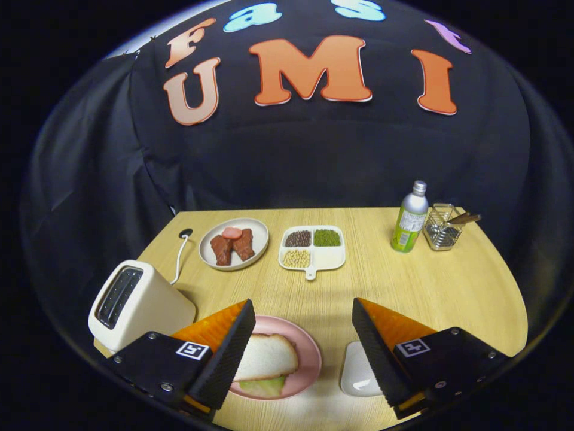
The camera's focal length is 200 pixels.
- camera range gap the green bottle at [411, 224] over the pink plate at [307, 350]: 121 mm
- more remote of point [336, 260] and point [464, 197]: point [464, 197]
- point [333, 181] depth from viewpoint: 659 mm
